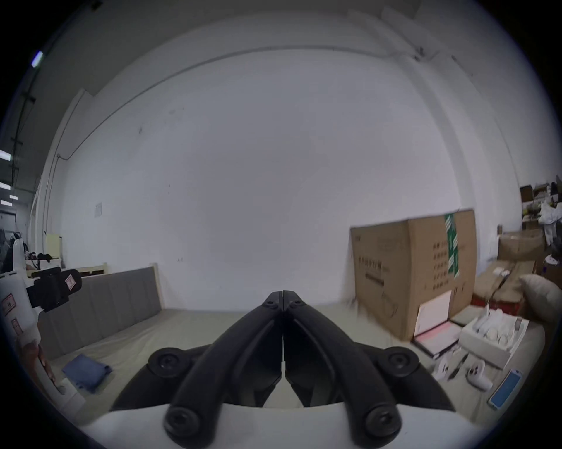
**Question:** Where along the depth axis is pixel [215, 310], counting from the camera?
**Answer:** Depth: 1.06m.

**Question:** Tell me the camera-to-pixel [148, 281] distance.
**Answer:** Estimated at 0.95m.

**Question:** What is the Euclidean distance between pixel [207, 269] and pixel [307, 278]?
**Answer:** That's roughly 0.70m.

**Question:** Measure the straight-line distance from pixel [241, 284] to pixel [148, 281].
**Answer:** Roughly 0.74m.

